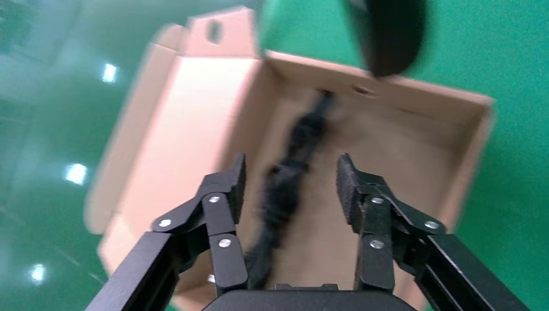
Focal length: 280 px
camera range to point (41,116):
0.445 m
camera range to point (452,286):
0.088 m
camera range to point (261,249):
0.265 m
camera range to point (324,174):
0.258 m
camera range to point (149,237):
0.097 m
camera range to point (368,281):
0.080 m
